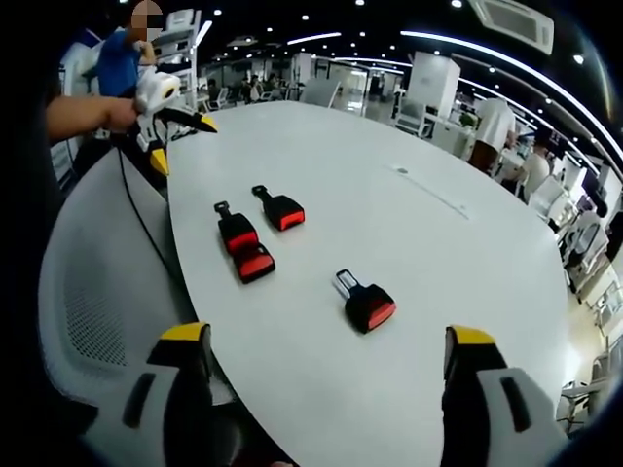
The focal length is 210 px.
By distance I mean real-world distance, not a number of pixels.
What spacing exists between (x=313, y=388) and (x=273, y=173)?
45.7cm

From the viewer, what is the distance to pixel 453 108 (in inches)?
126.46

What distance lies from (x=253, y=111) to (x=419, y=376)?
1.531m

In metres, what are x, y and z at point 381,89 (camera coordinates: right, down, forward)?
(1.510, -3.629, 3.878)

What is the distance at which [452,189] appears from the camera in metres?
0.545

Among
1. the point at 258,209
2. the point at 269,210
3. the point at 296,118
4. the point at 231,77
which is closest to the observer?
the point at 269,210

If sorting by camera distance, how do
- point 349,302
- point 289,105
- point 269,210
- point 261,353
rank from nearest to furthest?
point 261,353
point 349,302
point 269,210
point 289,105

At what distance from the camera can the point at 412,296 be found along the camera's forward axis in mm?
267

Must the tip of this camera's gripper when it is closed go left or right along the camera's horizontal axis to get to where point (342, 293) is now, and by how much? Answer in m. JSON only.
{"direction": "right", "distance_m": 0.027}

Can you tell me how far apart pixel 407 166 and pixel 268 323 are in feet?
2.055

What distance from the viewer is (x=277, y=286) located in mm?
264

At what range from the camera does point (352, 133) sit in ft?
2.735

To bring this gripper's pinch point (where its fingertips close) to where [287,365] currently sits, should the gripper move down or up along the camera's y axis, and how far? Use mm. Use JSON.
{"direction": "down", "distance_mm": 76}

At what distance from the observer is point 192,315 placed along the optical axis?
231mm

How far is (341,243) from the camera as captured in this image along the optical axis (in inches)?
13.06

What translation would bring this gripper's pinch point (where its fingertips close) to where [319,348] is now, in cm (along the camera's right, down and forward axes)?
(-0.3, 6.3, 8.4)

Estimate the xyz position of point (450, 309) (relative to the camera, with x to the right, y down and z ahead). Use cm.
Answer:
(19.7, 10.7, 25.1)

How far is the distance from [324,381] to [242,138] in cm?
80.1

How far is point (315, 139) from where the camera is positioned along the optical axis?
71.5 cm

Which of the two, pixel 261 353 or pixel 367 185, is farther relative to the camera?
pixel 367 185

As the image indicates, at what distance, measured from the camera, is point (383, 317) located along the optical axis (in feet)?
0.733

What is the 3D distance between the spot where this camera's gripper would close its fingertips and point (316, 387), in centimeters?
10.8

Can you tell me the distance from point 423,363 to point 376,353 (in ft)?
0.217

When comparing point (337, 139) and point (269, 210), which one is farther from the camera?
point (337, 139)

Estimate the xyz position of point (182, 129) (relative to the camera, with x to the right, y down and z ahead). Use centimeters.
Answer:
(-73.7, -58.8, 82.1)

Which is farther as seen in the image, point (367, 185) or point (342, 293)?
point (367, 185)

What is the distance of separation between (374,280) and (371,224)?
0.414 feet
